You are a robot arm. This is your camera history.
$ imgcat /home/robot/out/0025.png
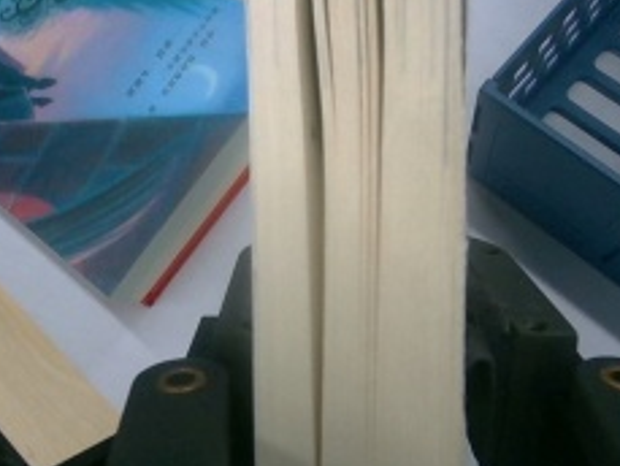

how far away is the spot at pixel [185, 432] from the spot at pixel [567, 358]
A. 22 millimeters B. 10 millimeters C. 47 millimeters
C
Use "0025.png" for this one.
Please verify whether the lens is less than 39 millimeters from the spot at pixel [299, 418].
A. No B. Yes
A
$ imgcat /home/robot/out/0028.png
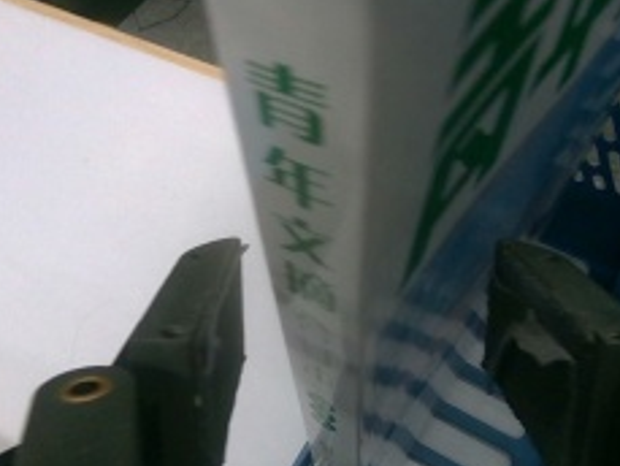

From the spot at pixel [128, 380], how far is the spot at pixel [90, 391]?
4 millimeters
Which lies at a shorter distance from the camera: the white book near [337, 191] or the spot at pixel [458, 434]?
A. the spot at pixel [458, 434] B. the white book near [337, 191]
B
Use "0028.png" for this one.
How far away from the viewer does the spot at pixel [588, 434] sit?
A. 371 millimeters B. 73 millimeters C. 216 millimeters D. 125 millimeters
B
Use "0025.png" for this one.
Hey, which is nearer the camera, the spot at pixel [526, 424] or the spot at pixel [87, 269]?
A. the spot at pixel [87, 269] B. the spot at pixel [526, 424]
B
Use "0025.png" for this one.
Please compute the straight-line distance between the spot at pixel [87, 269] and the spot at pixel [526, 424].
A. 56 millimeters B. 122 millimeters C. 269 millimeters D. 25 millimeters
C
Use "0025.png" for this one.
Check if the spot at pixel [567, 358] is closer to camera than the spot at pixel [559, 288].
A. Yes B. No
A
